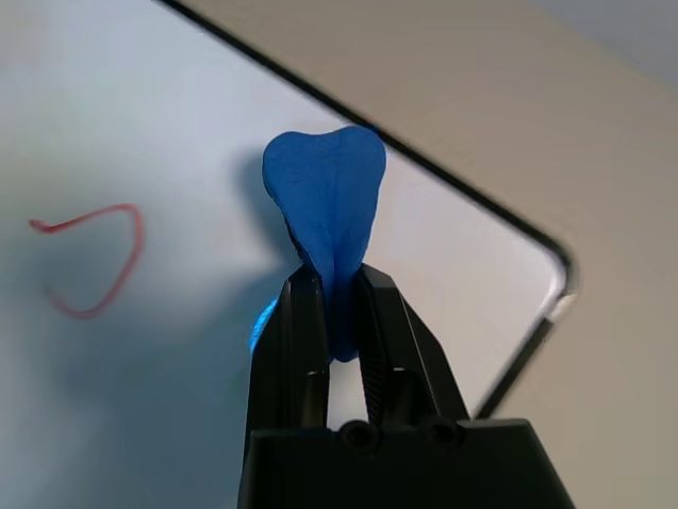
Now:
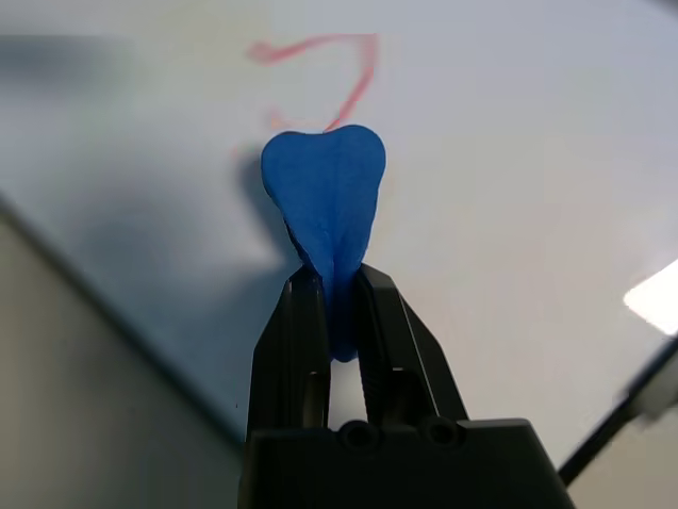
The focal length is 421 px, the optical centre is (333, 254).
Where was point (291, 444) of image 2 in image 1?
on the gripper
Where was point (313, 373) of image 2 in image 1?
on the gripper
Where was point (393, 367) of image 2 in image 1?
on the gripper
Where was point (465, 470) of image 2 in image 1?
on the gripper
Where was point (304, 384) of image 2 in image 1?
on the gripper
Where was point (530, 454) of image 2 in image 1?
on the gripper
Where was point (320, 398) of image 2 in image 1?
on the gripper
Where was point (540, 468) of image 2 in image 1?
on the gripper
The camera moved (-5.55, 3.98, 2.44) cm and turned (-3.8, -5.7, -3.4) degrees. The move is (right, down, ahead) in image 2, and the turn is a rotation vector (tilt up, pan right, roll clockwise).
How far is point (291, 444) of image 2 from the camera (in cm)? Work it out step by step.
Match in image 1: it moves with the camera, so can't triangulate
Estimated depth ~ 6.5 cm
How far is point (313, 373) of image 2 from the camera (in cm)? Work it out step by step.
Match in image 1: it moves with the camera, so can't triangulate
Estimated depth ~ 8.2 cm
